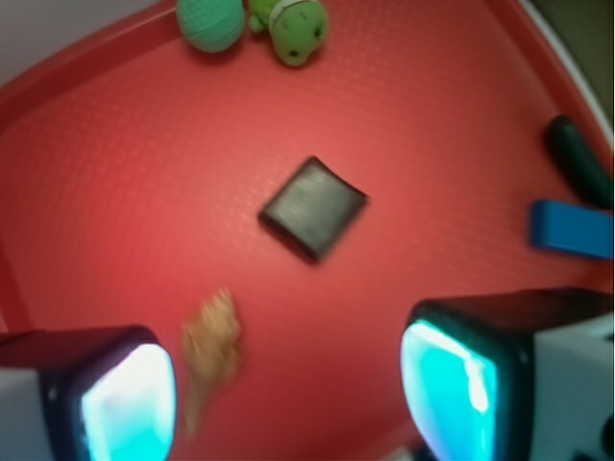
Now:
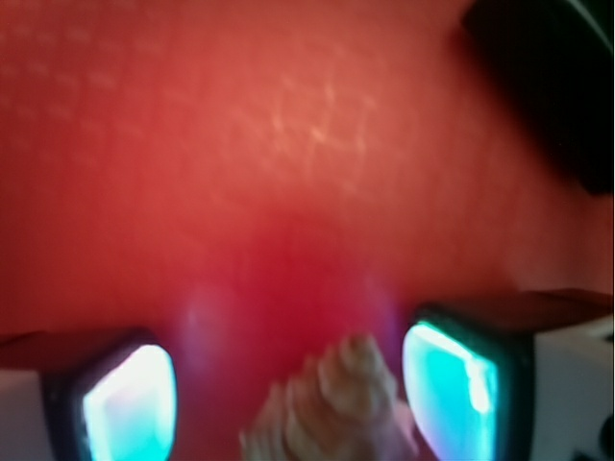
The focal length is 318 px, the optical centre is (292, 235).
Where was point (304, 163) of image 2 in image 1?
[195, 236]
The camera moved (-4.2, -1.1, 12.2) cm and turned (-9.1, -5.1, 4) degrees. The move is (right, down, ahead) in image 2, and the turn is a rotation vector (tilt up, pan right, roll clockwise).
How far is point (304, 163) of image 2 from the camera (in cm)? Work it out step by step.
Same point in image 1: (195, 236)
Lens distortion: small
Without the rotation = (195, 236) rotated by (9.1, 5.1, -4) degrees = (223, 191)
Disparity in x = 223 - 304 = -81 px
Pixels from centre = 223 - 292 = -69 px
Depth = (focal length × move right - pixels from centre × move ahead) / disparity = (318 × (-4.2) - (-69) × 12.2) / (-81) = (-1335.6 - (-841.8)) / (-81) = -493.8 / (-81) = 6.1 cm
